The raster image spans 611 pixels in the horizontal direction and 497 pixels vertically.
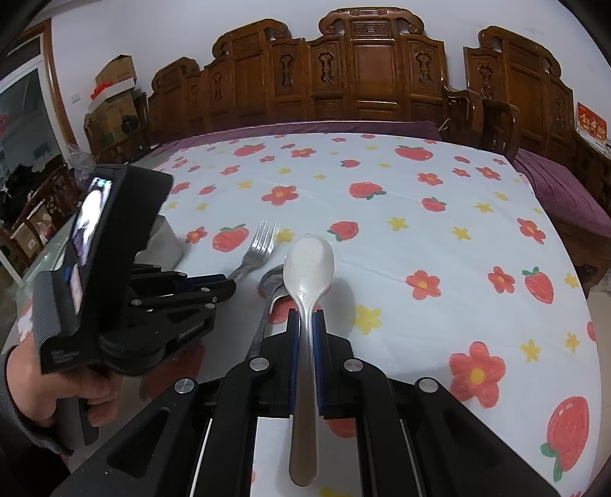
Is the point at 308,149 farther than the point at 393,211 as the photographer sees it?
Yes

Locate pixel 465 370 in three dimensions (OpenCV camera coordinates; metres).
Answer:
(0.124, 0.093, 0.139)

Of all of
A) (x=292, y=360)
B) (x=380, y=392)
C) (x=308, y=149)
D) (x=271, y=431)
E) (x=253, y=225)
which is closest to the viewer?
(x=380, y=392)

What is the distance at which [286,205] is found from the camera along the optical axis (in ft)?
1.096

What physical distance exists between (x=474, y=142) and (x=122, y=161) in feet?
6.924

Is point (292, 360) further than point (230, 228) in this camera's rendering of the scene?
No

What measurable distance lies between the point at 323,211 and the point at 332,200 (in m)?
0.026

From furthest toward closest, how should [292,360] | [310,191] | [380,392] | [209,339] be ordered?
1. [310,191]
2. [209,339]
3. [292,360]
4. [380,392]

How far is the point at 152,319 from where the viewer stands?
0.110m

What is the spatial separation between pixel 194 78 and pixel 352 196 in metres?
1.630

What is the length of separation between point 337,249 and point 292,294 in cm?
13.5

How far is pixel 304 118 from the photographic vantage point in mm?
1140

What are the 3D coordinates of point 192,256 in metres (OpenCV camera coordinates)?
(-0.144, 0.010, 0.283)

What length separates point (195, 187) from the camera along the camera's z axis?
1.452ft

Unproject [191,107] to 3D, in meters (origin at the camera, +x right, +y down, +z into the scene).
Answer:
(-0.784, -0.989, 1.333)

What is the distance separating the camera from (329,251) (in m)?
0.148

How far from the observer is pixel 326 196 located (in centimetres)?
33.6

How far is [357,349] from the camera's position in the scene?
17.2 cm

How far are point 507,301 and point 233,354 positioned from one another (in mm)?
261

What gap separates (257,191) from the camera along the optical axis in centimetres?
37.6

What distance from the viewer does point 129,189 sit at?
0.276 ft

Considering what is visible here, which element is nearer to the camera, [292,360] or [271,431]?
[292,360]

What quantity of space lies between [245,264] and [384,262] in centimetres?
14.7
